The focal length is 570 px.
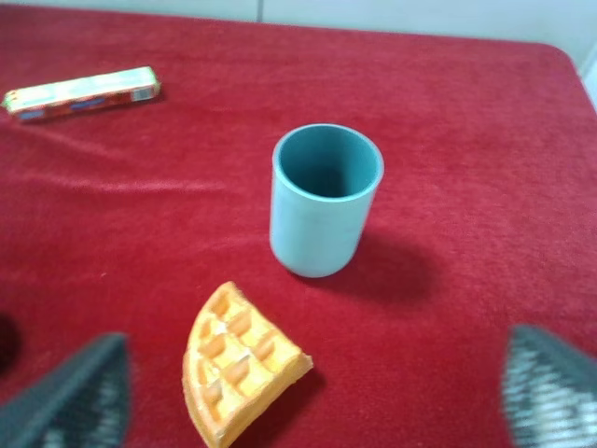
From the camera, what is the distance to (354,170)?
0.41 metres

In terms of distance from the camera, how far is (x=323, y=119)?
558 millimetres

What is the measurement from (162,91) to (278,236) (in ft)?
0.76

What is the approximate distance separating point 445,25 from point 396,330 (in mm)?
410

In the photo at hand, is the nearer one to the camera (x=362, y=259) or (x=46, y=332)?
(x=46, y=332)

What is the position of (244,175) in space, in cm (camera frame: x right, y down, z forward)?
(-5.0, -4.3, 50.2)

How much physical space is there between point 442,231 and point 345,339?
0.447 ft

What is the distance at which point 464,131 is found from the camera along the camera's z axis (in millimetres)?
567

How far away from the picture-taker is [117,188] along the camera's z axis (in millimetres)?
480

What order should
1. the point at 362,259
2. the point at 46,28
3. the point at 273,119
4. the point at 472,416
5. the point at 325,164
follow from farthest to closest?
the point at 46,28, the point at 273,119, the point at 362,259, the point at 325,164, the point at 472,416

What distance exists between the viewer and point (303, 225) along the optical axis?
37.9 centimetres

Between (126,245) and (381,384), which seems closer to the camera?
(381,384)

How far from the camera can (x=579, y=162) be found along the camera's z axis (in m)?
0.56

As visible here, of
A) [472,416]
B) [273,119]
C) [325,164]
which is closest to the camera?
[472,416]

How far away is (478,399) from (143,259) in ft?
0.87

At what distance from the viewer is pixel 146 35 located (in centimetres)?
61.4

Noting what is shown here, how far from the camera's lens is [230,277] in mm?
436

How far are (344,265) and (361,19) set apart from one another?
350mm

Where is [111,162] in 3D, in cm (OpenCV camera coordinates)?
(-16.5, -5.4, 49.6)

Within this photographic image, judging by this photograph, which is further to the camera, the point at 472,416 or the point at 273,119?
the point at 273,119

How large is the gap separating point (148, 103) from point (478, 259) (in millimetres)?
335

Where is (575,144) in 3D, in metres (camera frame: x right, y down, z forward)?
(0.273, -0.080, 0.571)

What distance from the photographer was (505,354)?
16.44 inches
